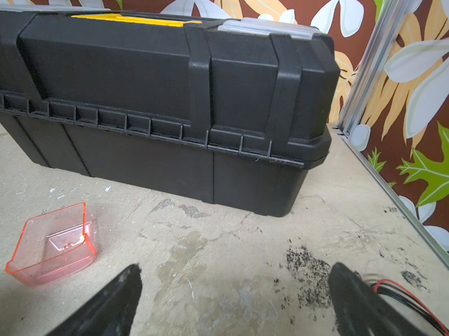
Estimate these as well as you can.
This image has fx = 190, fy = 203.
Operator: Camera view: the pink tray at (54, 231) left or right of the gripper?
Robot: left
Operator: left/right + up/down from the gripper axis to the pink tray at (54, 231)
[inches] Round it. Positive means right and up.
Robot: (-8, -3)
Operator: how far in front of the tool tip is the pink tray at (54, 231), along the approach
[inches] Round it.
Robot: 4
